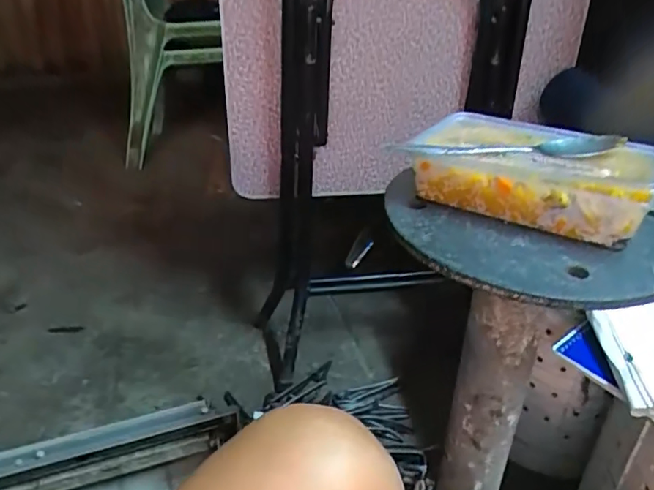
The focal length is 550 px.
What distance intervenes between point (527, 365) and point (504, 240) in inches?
5.52

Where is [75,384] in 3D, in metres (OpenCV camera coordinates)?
(-0.471, 0.261, 1.034)

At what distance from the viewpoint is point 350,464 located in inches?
12.50

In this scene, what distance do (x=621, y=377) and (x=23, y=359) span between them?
107.3cm

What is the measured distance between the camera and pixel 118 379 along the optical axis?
1.045 meters

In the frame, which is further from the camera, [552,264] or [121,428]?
[121,428]

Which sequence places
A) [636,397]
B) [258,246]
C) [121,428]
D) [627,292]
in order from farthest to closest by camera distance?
[258,246] → [121,428] → [636,397] → [627,292]

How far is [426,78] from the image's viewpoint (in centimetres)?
90.3

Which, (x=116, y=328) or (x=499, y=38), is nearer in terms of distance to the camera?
(x=499, y=38)

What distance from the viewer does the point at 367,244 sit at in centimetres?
127.1

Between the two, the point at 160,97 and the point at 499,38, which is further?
the point at 160,97

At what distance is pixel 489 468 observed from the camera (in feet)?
1.657

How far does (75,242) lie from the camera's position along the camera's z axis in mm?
1510

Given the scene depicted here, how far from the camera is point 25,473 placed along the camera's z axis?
686mm

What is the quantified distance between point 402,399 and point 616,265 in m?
0.727

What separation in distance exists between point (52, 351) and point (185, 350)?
260 mm

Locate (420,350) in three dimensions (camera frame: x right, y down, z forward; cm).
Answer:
(19.0, 21.6, 111.1)

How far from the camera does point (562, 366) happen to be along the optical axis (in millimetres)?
705

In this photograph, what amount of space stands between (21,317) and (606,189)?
1228 mm

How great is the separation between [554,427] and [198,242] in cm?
120.1

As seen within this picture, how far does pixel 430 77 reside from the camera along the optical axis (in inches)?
35.83

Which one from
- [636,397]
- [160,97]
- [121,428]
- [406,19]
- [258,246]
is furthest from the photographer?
[160,97]

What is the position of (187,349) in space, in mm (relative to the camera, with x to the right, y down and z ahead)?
(-283, 213, 1116)
